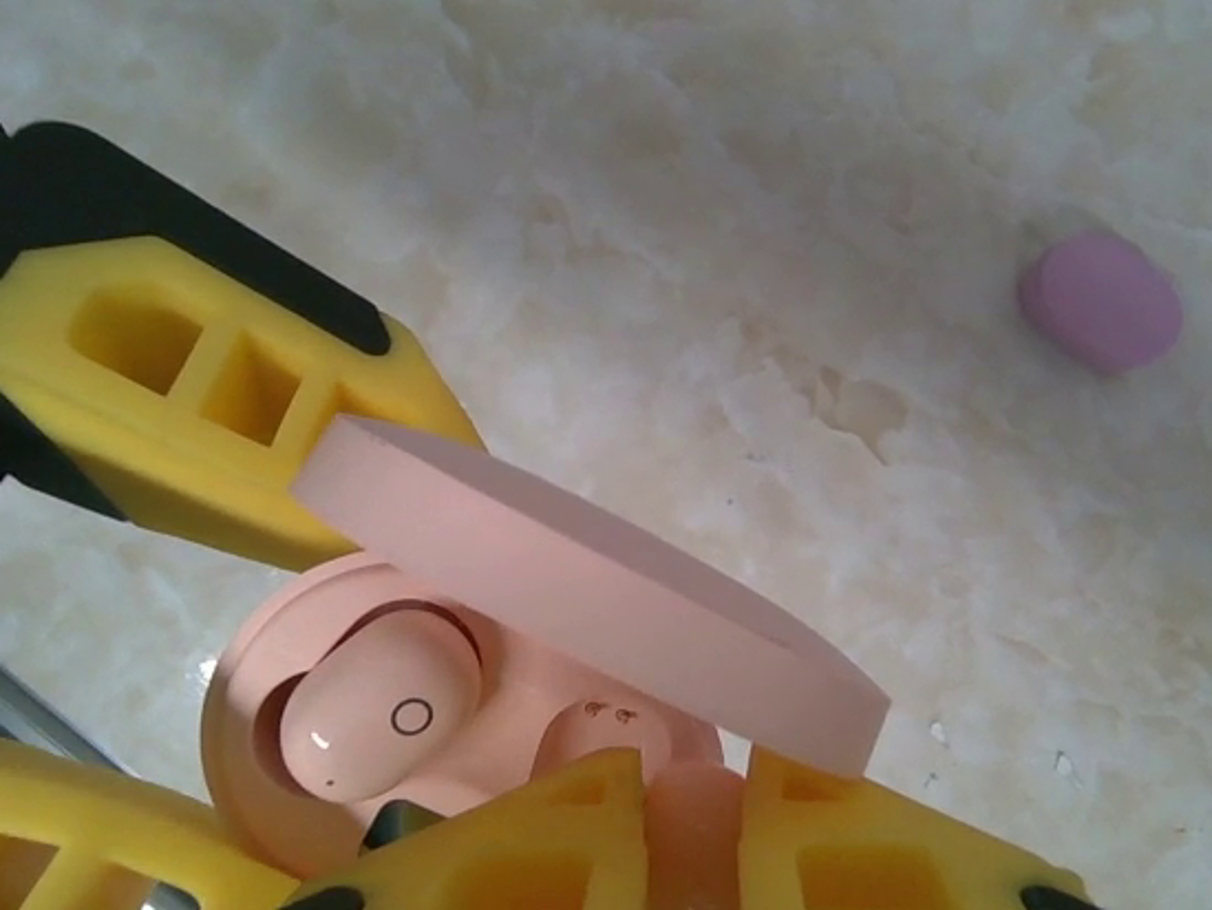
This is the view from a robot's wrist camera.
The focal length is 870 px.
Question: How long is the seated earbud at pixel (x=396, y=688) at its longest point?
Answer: 2.1 cm

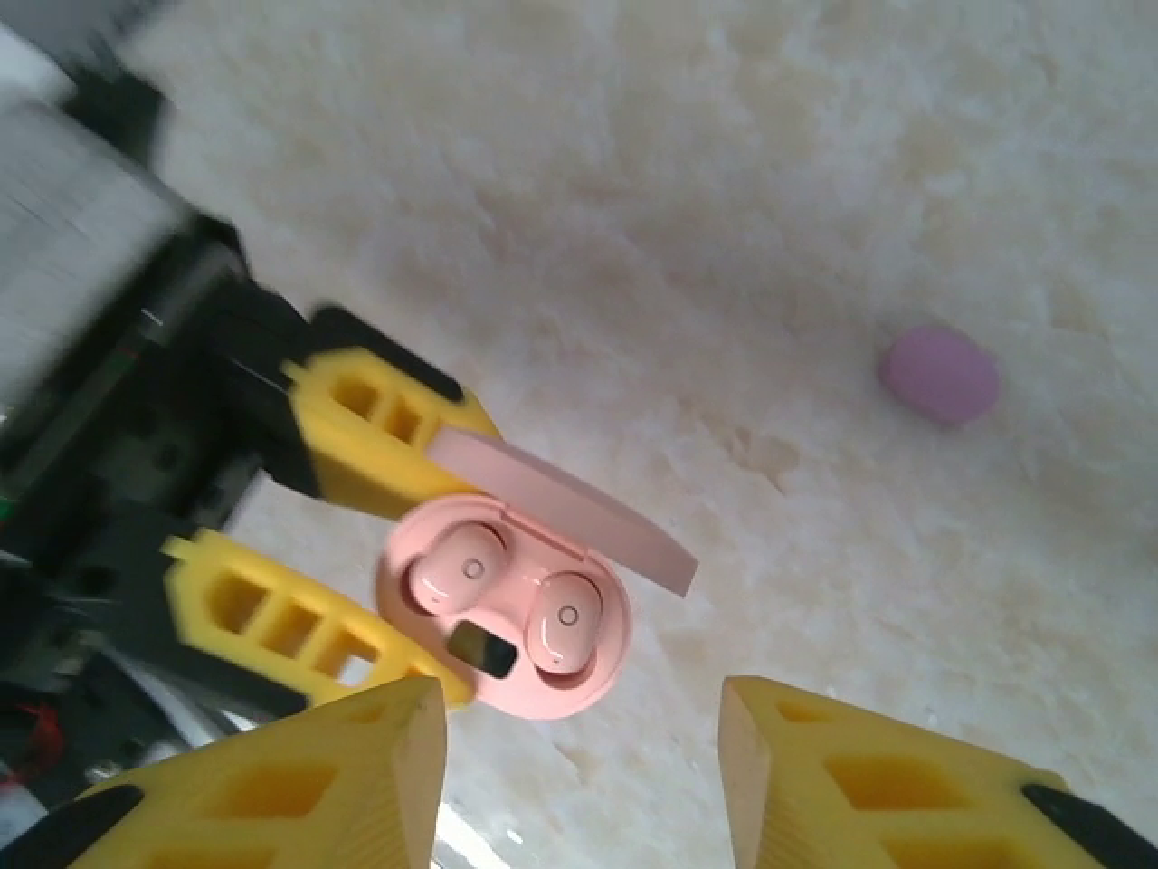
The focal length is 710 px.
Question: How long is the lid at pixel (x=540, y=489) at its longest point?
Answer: 5.7 cm

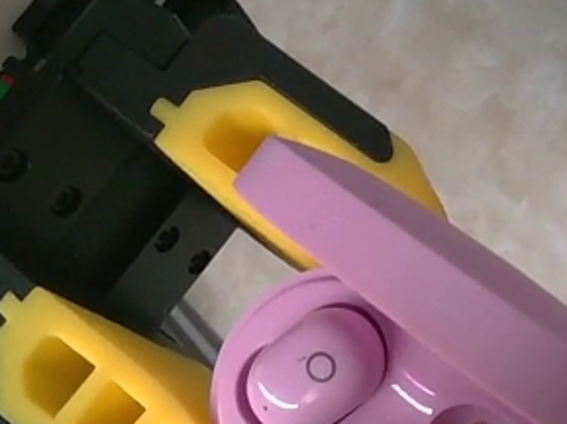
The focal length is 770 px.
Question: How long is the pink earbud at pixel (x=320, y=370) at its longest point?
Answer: 2.1 cm

